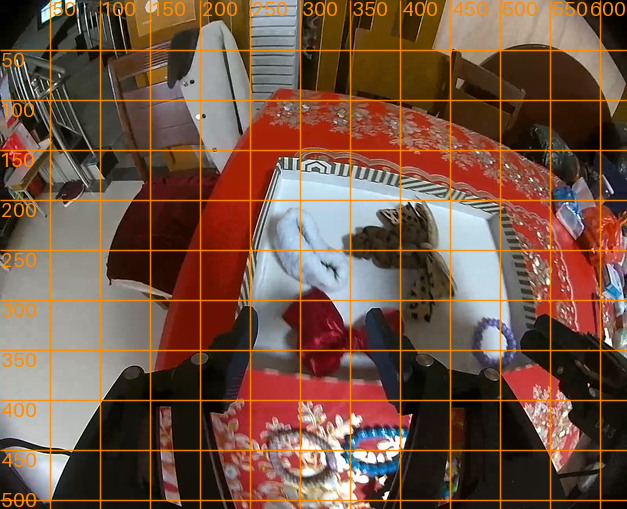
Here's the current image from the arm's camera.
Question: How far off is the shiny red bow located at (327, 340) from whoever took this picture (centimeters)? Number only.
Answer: 18.7

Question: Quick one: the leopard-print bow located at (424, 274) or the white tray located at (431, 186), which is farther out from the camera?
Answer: white tray

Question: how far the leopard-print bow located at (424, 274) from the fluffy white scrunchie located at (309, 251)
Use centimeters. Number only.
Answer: 12.1

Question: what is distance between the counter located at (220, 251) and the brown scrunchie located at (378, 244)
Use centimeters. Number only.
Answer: 16.4

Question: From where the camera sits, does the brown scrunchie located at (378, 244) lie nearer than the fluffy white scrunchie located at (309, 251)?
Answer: No

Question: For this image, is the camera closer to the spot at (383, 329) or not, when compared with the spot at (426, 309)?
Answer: Yes

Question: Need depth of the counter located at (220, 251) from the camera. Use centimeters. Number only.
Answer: 24.5

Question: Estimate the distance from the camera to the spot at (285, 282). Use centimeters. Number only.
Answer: 23.0

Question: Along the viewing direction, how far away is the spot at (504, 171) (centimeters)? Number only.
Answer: 39.0

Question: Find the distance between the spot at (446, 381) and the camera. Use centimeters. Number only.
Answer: 6.3

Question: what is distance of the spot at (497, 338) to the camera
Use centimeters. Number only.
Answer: 21.1

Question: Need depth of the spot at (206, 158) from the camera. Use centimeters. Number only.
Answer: 86.2

